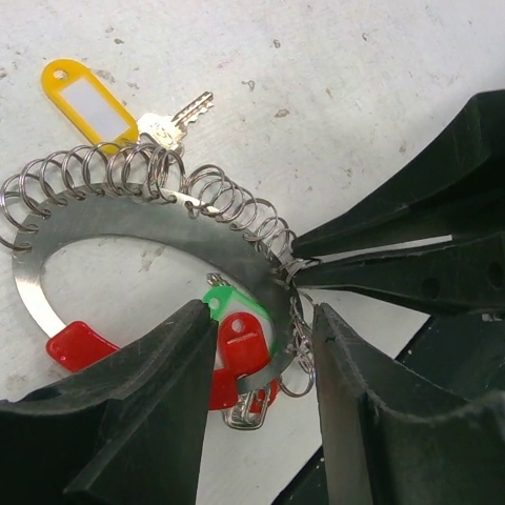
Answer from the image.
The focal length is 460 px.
Euclidean distance to the gripper's fingertips: which is larger, that of the yellow tag or that of the red-tagged key at [79, 347]? Name the object.
=> yellow tag
Would a 6 centimeters forward shift leave the gripper's fingertips beyond the silver key at [165, 126]? True or false?
=> false
which way does the silver key at [165, 126] move in the image to get to the red-tagged key at [79, 347], up or down?
=> down
If the silver key at [165, 126] stays put, which way does the red-tagged key at [79, 347] go to reach it, right or left?
=> right
